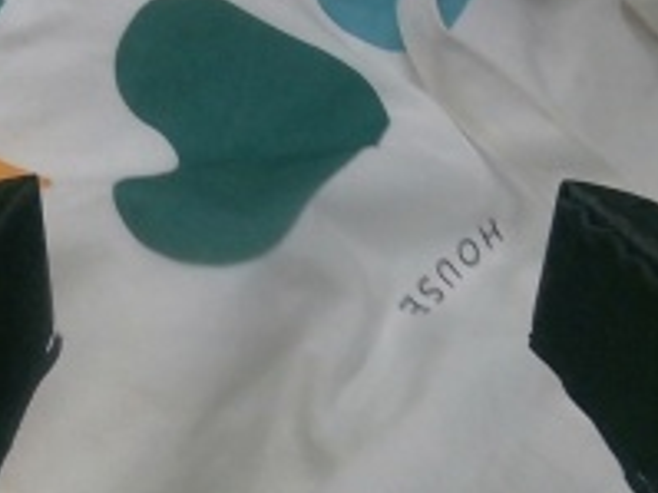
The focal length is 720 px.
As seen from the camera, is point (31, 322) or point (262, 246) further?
point (262, 246)

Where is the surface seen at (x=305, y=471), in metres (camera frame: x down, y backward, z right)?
(0.055, -0.173, -0.006)

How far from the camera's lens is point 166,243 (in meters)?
0.178

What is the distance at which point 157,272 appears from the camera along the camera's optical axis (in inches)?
6.90

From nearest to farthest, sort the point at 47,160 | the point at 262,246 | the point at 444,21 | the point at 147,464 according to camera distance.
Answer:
the point at 147,464, the point at 262,246, the point at 47,160, the point at 444,21

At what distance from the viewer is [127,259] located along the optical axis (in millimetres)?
177

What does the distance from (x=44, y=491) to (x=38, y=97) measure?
0.423 feet

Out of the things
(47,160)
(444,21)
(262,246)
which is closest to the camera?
(262,246)

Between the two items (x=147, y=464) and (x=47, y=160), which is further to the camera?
(x=47, y=160)

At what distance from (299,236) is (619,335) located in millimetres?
103

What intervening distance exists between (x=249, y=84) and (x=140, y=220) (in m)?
0.075

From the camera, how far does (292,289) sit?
18.4 cm

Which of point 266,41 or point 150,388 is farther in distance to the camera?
point 266,41

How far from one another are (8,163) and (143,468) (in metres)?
0.111

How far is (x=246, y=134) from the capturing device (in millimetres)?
230

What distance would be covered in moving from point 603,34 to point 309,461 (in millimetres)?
211

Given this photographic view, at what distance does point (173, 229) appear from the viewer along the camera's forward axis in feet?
0.591

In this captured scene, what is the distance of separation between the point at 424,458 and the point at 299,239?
2.44 inches

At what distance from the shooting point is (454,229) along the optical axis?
0.236m

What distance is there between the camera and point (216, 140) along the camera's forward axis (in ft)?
0.749

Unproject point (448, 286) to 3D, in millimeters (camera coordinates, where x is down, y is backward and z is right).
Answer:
(13, -230, 36)

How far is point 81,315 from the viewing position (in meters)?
0.172

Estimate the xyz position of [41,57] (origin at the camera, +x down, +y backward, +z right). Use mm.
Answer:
(-62, -229, -94)
